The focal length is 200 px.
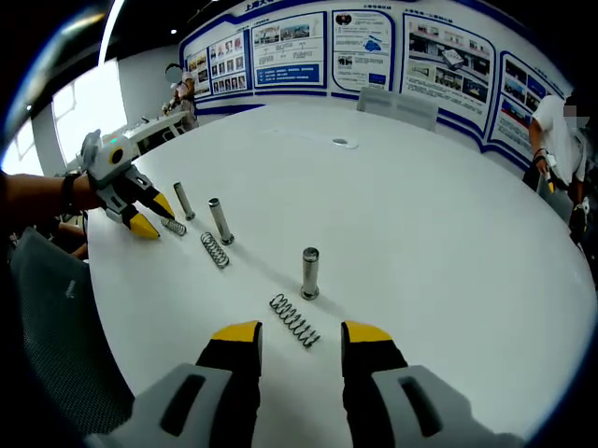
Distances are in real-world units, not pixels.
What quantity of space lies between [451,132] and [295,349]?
222.1cm

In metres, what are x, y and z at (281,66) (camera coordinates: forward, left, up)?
(1.876, 0.269, 2.113)

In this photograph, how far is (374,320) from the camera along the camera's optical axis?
0.497 ft

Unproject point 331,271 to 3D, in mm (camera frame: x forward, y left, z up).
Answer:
(191, -28, -40)

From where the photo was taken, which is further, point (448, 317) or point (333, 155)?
point (333, 155)

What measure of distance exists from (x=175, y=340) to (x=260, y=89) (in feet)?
10.100

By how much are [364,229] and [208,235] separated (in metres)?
0.189

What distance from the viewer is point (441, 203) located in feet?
0.914

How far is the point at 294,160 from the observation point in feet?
1.244

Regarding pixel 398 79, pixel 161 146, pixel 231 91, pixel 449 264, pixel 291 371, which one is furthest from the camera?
pixel 231 91

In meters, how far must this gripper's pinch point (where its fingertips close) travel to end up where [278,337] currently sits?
0.039

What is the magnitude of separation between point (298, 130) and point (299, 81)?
6.806ft

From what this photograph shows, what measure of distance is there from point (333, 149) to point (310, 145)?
0.193ft

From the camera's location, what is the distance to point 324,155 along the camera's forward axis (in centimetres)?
39.4

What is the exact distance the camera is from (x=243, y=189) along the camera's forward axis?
0.303 metres

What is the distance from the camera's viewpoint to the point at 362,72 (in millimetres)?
1494

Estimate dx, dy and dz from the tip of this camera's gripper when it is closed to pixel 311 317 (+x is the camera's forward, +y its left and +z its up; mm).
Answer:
(31, -4, -13)

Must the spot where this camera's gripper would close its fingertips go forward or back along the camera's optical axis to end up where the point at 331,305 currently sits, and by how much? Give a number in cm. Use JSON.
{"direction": "forward", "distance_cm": 3.9}

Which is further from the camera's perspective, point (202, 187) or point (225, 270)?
point (202, 187)

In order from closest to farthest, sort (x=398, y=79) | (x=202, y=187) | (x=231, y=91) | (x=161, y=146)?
1. (x=202, y=187)
2. (x=161, y=146)
3. (x=398, y=79)
4. (x=231, y=91)

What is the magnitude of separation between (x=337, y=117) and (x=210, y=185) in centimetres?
63.1

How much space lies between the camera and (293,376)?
120mm

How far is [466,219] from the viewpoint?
24.8 centimetres

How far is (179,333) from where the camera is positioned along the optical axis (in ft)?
0.453

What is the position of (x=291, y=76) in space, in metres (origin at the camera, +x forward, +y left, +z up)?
(1.923, 0.146, 1.953)

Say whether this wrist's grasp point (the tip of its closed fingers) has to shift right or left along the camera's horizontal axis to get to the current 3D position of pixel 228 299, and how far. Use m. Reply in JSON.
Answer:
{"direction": "left", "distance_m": 0.074}

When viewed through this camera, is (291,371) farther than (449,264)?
No
